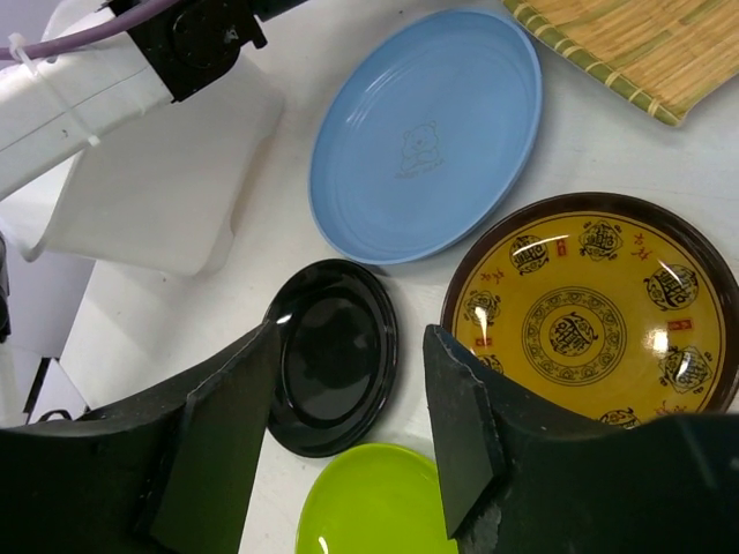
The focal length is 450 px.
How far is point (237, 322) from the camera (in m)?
0.448
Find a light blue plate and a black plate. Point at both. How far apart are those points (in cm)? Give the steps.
Light blue plate: pixel (427, 135), depth ≈ 35.0 cm
Black plate: pixel (331, 312), depth ≈ 36.1 cm
Gap in the image plane ≈ 15.7 cm
Depth gap = 36.1 - 35.0 = 1.1 cm
Distance = sqrt(gap in the image plane^2 + depth gap^2) = sqrt(15.7^2 + 1.1^2) = 15.7 cm
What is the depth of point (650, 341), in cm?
22.1
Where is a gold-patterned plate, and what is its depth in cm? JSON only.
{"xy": [591, 297], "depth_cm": 24.4}
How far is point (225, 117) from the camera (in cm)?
43.6
